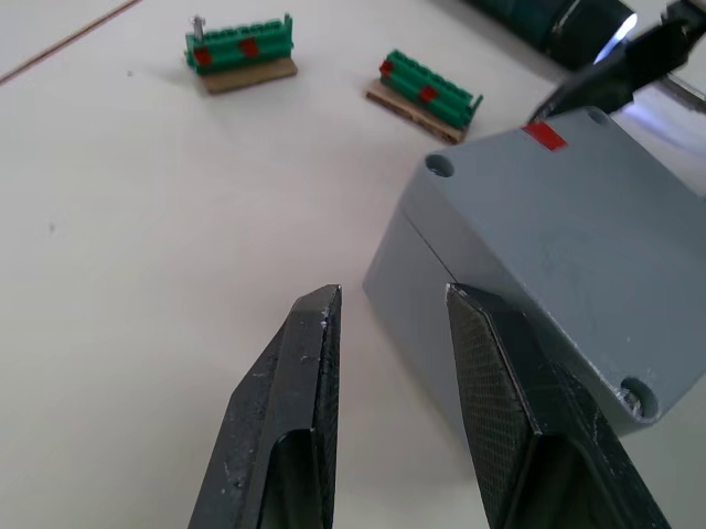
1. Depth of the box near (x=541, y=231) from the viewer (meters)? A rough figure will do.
Its depth is about 0.10 m.
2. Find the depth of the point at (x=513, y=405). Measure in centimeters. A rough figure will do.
Somewhere near 6 cm.
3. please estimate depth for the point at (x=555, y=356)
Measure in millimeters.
Approximately 88 mm.
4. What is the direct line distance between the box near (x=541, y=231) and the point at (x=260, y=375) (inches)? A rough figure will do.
I get 3 in.
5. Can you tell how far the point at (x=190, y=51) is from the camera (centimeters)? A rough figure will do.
Close to 18 cm.
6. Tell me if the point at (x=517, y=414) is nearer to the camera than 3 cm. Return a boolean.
False
